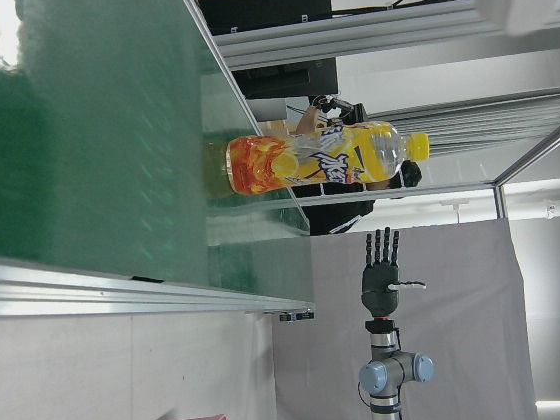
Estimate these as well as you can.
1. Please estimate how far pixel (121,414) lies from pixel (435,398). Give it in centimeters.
~135.4 cm
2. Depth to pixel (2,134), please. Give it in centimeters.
~16.9 cm
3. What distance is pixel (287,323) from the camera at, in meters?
~1.805 m
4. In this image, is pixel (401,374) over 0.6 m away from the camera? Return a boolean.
True
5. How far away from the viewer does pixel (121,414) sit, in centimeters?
~63.8 cm
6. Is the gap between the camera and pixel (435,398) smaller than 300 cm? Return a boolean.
True
